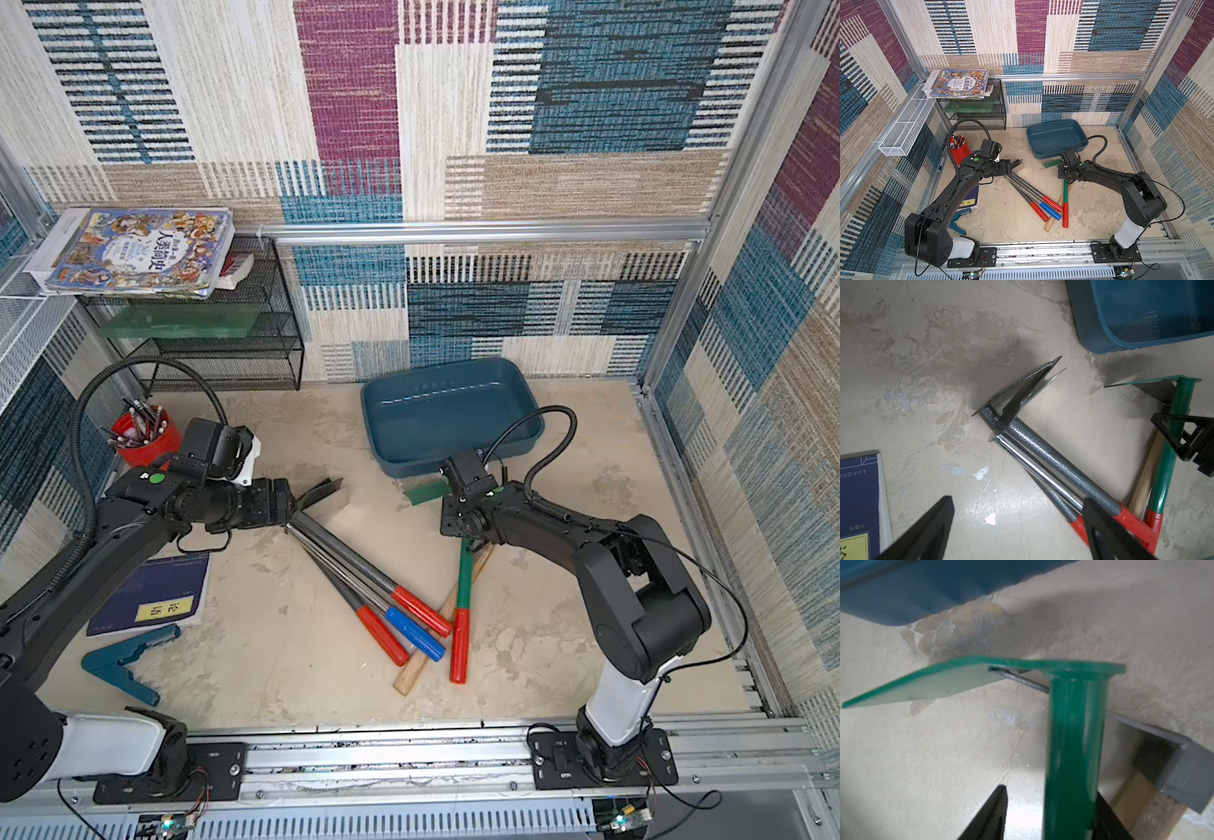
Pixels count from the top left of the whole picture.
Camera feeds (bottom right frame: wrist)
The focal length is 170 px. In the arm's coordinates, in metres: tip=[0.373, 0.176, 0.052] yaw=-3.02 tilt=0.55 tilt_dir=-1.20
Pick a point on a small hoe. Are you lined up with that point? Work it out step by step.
Small hoe: at (1181, 764)
Where the gripper would land: (1046, 797)
Error right in the image ≈ 0.071 m
Error up in the image ≈ 0.019 m
Image right, in the arm's axes = (cos(yaw), sin(yaw)) = (cos(-3.02), sin(-3.02)) = (-0.993, -0.121)
Image up, in the arm's axes = (-sin(yaw), cos(yaw)) = (0.121, -0.993)
Move = error right * image right + error up * image up = 0.071 * (-0.993, -0.121) + 0.019 * (0.121, -0.993) = (-0.068, -0.027) m
Goal = tip + move = (0.373, 0.176) + (-0.068, -0.027) = (0.305, 0.149) m
Distance to move = sqrt((-0.068)^2 + (-0.027)^2) = 0.073 m
Lined up (within 0.02 m)? 0.073 >= 0.02, so no
